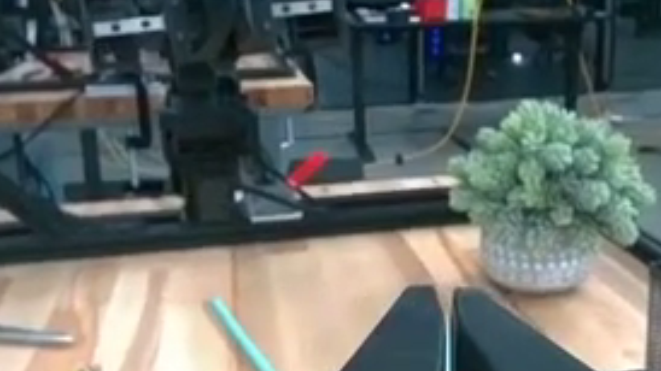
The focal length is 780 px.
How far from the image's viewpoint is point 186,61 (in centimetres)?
56.3

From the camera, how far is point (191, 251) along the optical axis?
0.748 meters

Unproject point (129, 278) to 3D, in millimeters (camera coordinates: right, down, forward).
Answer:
(-171, 79, 687)

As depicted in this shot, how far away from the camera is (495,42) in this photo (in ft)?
15.257

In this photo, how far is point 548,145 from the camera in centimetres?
56.7

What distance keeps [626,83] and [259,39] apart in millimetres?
4771

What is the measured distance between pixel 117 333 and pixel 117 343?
0.047ft

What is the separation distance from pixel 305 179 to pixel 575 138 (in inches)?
12.31

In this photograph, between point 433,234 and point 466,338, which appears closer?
point 466,338

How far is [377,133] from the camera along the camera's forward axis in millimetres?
4611

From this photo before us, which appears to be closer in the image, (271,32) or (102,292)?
(271,32)

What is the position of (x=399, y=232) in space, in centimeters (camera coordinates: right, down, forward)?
(6.9, 4.6, 77.4)

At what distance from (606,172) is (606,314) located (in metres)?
0.107

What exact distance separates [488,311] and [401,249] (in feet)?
2.086

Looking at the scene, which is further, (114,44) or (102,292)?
(102,292)

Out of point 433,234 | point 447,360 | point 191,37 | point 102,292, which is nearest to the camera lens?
point 447,360

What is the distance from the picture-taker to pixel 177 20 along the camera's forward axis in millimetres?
560

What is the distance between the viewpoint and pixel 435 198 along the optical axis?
0.833 meters

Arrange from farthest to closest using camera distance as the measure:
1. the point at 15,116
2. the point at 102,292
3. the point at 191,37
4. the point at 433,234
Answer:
the point at 15,116, the point at 433,234, the point at 102,292, the point at 191,37

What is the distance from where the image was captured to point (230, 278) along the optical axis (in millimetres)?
675

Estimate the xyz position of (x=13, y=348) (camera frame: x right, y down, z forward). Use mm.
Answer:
(-222, 115, 569)

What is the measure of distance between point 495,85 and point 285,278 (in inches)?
166.77

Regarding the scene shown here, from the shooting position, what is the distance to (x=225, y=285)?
664 mm
